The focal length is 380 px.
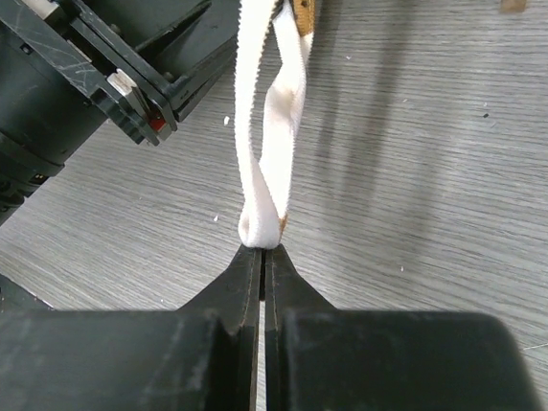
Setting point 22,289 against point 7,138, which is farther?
point 22,289

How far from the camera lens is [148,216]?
269 millimetres

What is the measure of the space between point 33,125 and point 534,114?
20.6cm

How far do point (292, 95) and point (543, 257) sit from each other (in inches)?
4.97

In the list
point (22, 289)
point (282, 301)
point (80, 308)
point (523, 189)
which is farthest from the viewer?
point (22, 289)

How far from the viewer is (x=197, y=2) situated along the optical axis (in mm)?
167

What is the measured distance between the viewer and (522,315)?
0.161 meters

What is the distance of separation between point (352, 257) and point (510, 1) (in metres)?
0.130

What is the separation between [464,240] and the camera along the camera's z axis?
17.1cm

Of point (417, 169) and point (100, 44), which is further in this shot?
point (417, 169)

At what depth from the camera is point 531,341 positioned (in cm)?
16.0

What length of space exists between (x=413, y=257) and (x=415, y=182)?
0.036m

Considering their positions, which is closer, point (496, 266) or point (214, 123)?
point (496, 266)

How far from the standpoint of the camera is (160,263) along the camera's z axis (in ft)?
0.873

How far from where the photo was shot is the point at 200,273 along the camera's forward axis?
0.248m

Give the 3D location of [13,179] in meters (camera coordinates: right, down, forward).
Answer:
(-0.108, -0.011, 0.153)

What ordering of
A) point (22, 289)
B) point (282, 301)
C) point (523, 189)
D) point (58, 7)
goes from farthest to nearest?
point (22, 289) → point (523, 189) → point (58, 7) → point (282, 301)

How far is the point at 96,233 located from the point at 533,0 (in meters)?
0.309

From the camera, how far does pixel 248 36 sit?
0.273 feet

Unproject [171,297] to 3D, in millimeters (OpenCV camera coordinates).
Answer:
(-72, 64, 262)

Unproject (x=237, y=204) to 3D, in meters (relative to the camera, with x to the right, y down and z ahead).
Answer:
(-0.023, -0.001, 0.232)

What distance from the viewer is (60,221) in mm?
323

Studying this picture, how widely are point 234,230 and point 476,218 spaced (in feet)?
0.437
